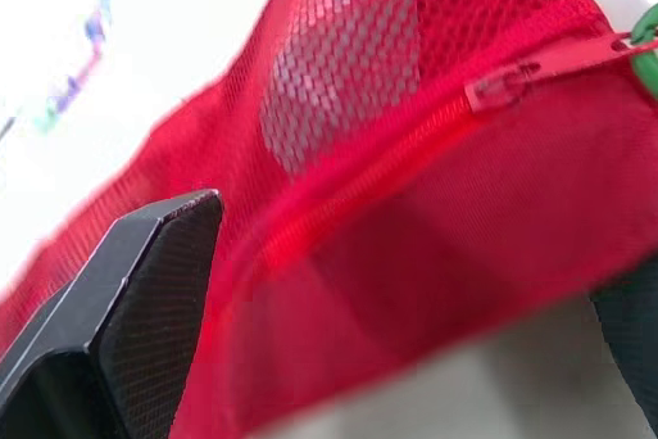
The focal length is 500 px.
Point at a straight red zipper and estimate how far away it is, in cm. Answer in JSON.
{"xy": [470, 108], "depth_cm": 8.8}
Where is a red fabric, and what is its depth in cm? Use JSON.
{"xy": [362, 203], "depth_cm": 9.9}
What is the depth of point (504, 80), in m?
0.087
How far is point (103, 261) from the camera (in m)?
0.068
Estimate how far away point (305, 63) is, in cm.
12.9
